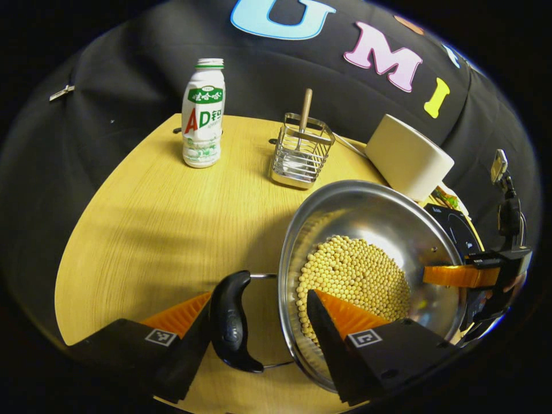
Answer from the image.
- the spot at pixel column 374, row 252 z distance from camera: 23 centimetres
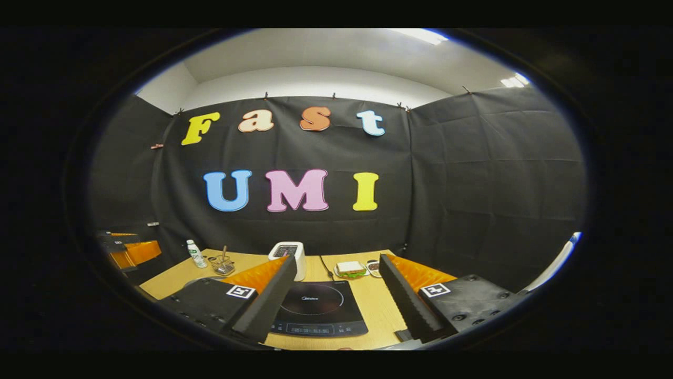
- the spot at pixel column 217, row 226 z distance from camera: 79 centimetres
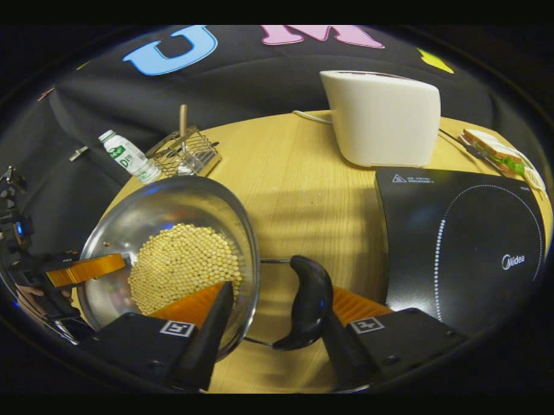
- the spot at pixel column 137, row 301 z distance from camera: 15 centimetres
